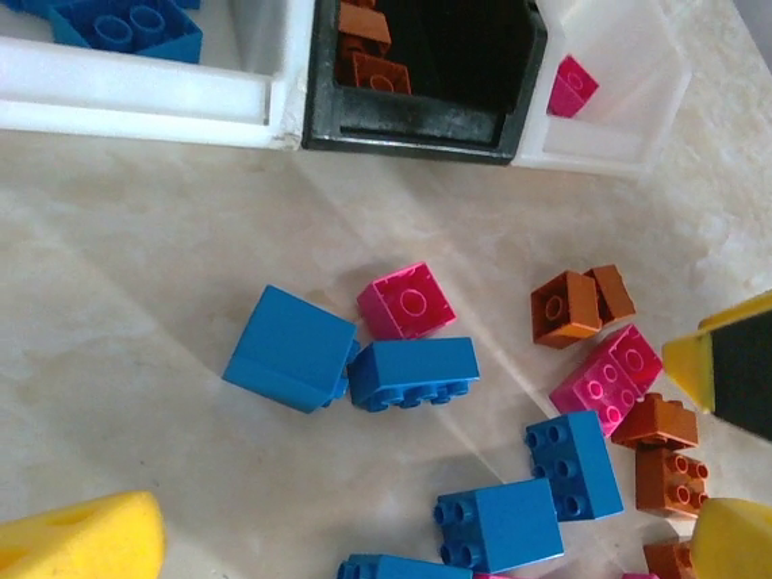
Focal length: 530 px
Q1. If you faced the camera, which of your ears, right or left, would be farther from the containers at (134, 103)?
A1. Left

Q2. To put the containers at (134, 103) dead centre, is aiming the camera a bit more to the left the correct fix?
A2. Yes

